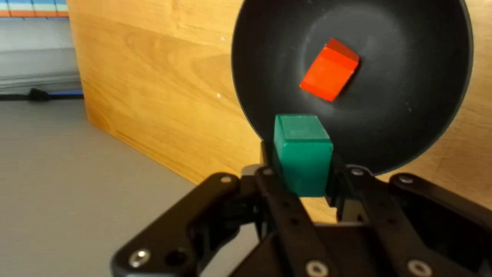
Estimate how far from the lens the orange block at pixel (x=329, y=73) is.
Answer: 242 mm
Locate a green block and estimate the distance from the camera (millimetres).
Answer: (x=307, y=166), 140 mm
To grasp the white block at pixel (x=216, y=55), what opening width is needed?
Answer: no white block in this image
